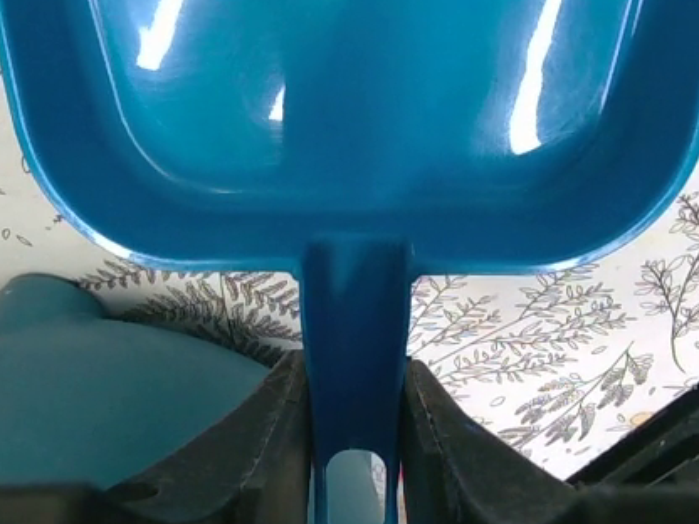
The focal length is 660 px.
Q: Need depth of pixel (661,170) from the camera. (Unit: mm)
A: around 112 mm
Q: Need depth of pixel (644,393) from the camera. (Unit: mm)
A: around 248 mm
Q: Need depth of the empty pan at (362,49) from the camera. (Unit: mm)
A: around 133 mm
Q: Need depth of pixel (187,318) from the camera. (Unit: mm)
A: around 232 mm
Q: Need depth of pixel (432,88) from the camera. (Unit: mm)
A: around 135 mm
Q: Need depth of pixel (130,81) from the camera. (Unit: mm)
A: around 135 mm
